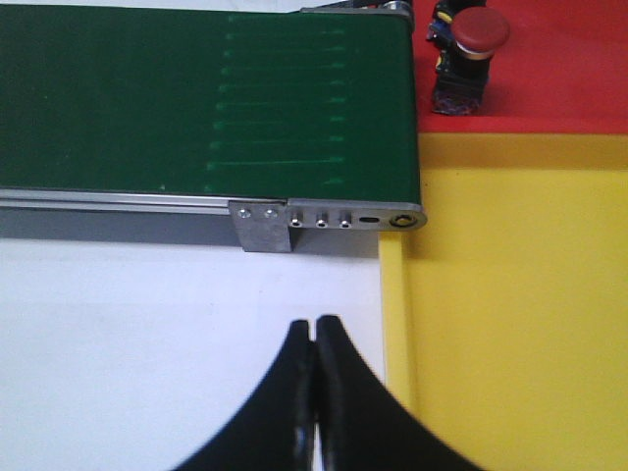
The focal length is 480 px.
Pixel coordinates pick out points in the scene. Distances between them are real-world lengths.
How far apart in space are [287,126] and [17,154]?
0.544 ft

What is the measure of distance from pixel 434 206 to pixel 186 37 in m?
0.21

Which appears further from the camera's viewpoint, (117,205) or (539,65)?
(539,65)

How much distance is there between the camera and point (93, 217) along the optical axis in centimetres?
36.2

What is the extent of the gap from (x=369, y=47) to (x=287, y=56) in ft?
0.18

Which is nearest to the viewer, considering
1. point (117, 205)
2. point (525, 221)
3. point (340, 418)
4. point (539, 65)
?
point (340, 418)

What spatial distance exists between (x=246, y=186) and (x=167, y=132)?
65 mm

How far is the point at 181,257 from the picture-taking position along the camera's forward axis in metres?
0.35

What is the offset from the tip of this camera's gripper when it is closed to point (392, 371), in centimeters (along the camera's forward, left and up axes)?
(16.2, -4.3, -5.3)

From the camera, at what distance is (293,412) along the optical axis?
0.246 feet

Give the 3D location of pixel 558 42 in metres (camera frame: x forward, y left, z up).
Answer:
(0.424, -0.211, 0.160)

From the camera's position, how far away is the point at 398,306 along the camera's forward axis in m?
0.30

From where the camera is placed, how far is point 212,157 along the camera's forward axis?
293 mm

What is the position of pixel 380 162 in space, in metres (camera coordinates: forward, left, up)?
(0.290, -0.038, 0.038)

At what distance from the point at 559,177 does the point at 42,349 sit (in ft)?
1.25

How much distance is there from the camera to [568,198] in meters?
0.35

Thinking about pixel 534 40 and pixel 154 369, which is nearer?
pixel 154 369

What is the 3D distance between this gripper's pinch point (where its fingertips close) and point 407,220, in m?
0.18

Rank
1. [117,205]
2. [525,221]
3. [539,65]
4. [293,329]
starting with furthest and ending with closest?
[539,65]
[525,221]
[117,205]
[293,329]

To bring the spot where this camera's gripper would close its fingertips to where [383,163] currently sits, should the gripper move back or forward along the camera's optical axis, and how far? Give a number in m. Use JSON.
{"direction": "forward", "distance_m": 0.172}

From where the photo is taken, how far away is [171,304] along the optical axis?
1.080 feet

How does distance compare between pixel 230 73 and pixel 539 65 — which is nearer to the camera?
pixel 230 73

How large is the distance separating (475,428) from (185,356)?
18.4 cm

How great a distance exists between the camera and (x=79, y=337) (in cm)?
32.0

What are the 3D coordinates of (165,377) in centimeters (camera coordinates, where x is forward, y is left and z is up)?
(30.7, 9.7, -9.7)

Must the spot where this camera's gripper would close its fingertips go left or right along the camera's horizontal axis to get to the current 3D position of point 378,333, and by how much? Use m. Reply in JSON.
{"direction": "right", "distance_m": 0.039}

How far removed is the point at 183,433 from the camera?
0.29 metres
